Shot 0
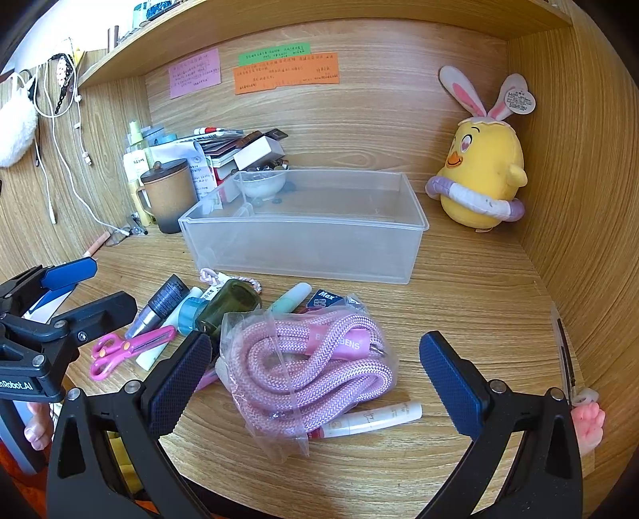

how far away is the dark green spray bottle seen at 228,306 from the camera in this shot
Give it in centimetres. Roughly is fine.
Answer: 19 centimeters.
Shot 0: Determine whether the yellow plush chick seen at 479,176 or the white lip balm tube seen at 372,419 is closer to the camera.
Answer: The white lip balm tube.
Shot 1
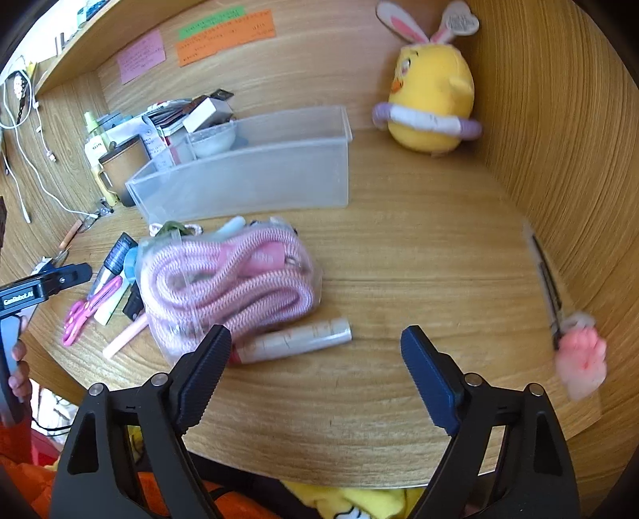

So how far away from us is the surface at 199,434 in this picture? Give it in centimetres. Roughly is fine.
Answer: 11 centimeters.
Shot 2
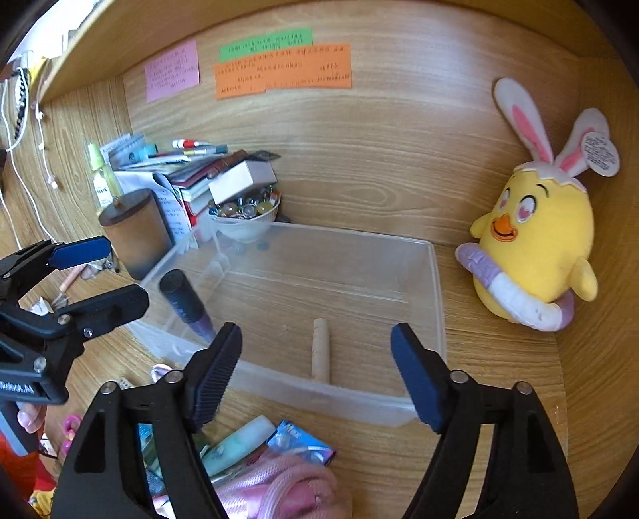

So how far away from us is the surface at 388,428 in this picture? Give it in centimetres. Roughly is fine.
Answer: 16 centimeters.
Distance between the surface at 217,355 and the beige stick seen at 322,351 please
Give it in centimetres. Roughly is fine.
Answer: 15 centimeters.
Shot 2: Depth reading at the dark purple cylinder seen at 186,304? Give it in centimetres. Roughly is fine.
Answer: 18 centimeters.
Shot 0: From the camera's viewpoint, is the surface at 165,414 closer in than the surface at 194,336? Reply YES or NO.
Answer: YES.
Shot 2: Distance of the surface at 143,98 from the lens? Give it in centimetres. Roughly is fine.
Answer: 31 centimeters.
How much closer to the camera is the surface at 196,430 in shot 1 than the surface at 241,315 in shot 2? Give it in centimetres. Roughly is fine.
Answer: 15 centimeters.
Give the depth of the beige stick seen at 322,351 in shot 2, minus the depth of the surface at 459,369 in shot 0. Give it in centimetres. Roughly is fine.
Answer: 14 centimeters.
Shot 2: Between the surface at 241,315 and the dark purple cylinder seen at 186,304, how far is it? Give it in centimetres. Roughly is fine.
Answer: 9 centimeters.
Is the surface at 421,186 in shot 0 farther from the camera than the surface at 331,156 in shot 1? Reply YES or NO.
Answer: YES.
